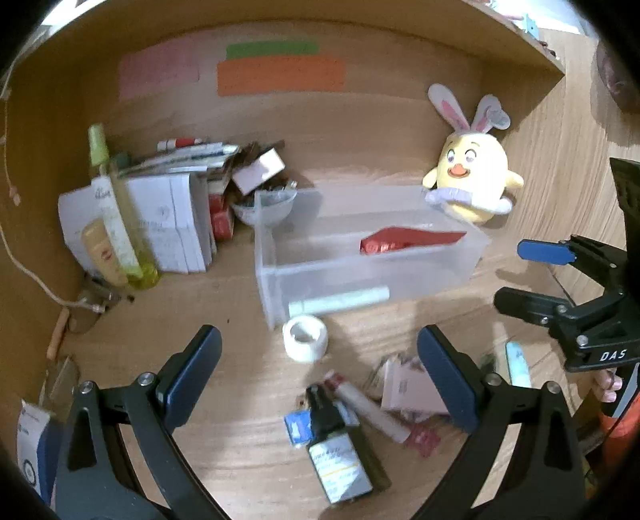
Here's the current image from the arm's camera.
Please determine whether the red packet at column 404, row 240 is closer to the camera than the small dark bottle at column 340, row 448.
no
The light blue tube at column 518, row 364 closer than 0.3 metres to the lens?
yes
depth check: the pale green tube at column 340, row 302 beyond point column 297, row 453?
yes
What's the z-distance of the yellow plush chick at column 472, row 180 from the camera? Tell me briefly.
The yellow plush chick at column 472, row 180 sits about 0.346 metres away.
Determine whether point column 317, row 269 or point column 395, row 182 is closer to the camera. Tell me briefly.
It looks like point column 317, row 269 is nearer.
As seen in the photo, which lies farther from the camera: point column 428, row 214 or point column 168, row 178? Tell me briefly.
That's point column 428, row 214.
What's the depth of point column 427, row 356 in this frame? Tell me briefly.
0.096 metres, roughly.
Please compute the straight-line distance between the yellow plush chick at column 472, row 180 and point column 168, row 178. Tell me briefly.
Looks like 0.447 metres.
